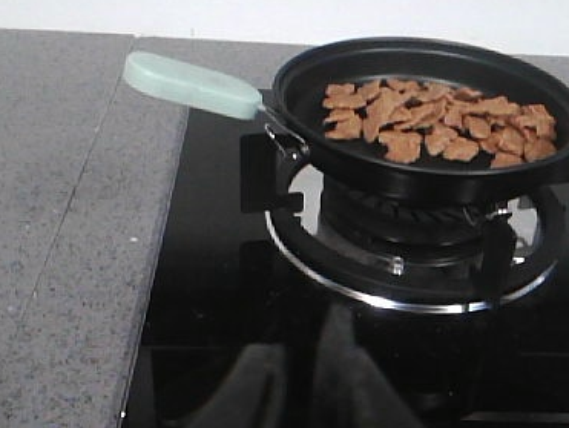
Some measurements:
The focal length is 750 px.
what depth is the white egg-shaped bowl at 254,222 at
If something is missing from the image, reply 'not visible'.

not visible

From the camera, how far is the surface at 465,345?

In this image, the depth of the surface at 465,345 is roughly 37.2 cm.

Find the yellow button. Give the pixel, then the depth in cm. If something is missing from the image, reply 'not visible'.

not visible

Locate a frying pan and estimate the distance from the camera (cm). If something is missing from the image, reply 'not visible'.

437,123, 41.0 cm

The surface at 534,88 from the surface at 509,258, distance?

The estimated distance from the surface at 509,258 to the surface at 534,88 is 12.2 cm.

